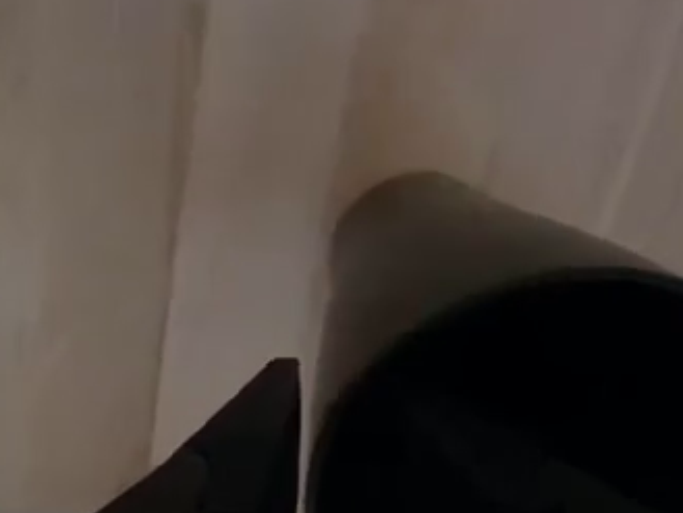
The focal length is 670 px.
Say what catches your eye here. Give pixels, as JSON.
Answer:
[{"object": "black cup", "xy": [553, 428]}]

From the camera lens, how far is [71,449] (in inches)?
9.50

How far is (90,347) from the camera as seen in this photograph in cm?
23.1

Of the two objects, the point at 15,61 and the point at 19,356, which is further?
the point at 19,356

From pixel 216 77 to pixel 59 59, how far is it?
0.05m

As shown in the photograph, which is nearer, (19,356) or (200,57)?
(200,57)

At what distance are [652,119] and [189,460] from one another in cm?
20.7

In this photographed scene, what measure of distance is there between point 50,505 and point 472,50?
0.733 feet

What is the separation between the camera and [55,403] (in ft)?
0.77

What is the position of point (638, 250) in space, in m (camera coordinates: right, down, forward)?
(0.100, -0.002, 0.239)

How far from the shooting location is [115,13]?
0.668 feet

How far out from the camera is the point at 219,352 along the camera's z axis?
0.774ft

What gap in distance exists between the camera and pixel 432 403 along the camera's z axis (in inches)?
3.40

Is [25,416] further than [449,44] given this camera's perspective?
Yes

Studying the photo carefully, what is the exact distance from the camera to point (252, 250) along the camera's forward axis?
227mm

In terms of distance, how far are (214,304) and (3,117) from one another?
92 mm

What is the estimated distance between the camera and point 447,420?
0.268 ft

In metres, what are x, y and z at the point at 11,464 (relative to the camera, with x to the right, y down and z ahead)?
(-0.125, 0.079, 0.241)
